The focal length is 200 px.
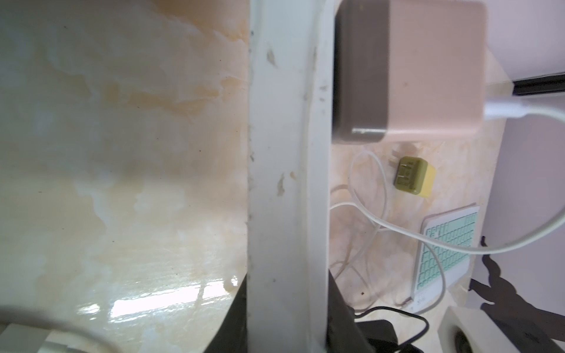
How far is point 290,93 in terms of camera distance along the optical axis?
55 millimetres

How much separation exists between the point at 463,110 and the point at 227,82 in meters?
0.122

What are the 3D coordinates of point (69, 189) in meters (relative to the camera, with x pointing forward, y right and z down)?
(0.100, -0.109, 0.010)

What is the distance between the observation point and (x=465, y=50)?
0.200 ft

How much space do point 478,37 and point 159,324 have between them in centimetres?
20.8

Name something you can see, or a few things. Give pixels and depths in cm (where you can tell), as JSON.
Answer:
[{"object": "pink charger", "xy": [428, 67], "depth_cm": 6.0}, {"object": "yellow-green charger", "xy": [413, 176], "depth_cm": 23.8}, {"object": "white power strip", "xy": [287, 183]}]

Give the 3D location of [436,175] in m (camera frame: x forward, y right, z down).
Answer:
(0.320, 0.247, 0.009)

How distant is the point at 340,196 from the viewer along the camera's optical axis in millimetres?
206

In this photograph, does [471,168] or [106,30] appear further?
[471,168]

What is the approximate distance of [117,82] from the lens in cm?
10.3

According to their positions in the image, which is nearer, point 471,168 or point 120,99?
point 120,99

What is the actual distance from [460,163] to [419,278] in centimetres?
21.1

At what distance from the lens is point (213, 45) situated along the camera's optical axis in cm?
12.3

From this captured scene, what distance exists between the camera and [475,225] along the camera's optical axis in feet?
1.522

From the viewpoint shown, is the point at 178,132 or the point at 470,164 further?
the point at 470,164

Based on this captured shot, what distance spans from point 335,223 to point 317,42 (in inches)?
7.12

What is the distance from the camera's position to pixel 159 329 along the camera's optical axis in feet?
0.430

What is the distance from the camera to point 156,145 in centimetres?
11.6
